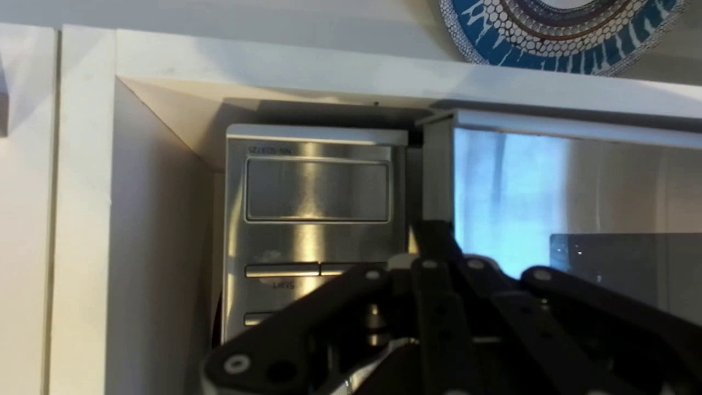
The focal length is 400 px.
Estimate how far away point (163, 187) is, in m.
0.248
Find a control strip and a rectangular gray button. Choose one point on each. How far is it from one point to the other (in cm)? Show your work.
Control strip: pixel (312, 242), depth ≈ 18.5 cm
Rectangular gray button: pixel (282, 270), depth ≈ 18.2 cm
Gap across the image ≈ 1.8 cm
Depth gap = 18.5 - 18.2 = 0.3 cm
Straight-line distance = √(gap across the image² + depth gap²) = √(1.8² + 0.3²) = 1.8 cm
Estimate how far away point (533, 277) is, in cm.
11.9
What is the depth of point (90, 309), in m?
0.157
